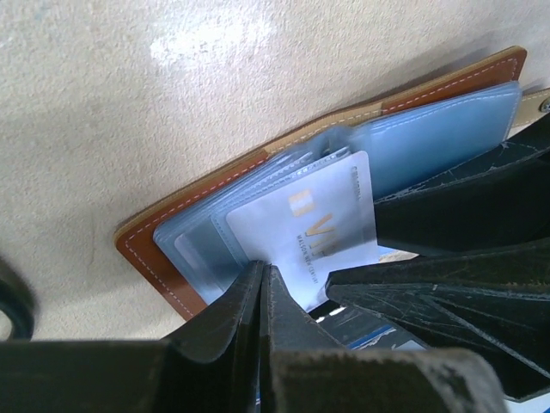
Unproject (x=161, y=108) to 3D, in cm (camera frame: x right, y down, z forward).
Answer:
(-3.1, -2.6, 10.1)

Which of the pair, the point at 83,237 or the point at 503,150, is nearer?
the point at 83,237

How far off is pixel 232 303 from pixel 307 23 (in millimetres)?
81

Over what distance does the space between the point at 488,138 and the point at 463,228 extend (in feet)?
0.130

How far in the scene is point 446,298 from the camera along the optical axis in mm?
123

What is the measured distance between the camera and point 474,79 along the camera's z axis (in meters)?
0.139

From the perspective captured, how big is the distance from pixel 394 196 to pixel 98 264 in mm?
114

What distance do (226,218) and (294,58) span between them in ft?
0.183

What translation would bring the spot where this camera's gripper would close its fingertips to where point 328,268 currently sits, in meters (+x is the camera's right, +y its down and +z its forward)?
(0.029, 0.002, 0.017)

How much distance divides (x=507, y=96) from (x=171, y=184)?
5.11 inches

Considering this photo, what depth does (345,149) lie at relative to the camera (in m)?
0.130

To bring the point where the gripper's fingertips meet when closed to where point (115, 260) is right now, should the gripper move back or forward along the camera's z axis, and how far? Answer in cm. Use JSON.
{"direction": "back", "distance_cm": 2.2}

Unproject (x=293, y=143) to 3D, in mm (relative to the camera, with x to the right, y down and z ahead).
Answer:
(6, -21, 126)

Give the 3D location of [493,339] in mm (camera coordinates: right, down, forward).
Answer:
(75, 46, 124)

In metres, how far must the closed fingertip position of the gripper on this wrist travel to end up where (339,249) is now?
0.035

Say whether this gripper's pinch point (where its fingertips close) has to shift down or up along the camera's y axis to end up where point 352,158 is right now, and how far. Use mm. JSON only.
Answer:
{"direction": "up", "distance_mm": 43}

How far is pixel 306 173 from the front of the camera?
5.07 inches

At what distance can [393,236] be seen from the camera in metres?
0.160

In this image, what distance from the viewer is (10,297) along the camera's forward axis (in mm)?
108

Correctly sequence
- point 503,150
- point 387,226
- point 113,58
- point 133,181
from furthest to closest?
point 387,226 → point 503,150 → point 133,181 → point 113,58

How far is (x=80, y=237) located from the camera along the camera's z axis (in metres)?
0.114

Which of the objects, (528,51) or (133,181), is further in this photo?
(528,51)

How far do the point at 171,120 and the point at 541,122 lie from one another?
5.01 inches

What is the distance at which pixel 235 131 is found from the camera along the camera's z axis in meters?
0.117

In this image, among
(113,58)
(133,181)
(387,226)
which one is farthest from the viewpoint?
(387,226)

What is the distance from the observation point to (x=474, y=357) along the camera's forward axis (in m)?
0.032

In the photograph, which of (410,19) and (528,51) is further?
(528,51)
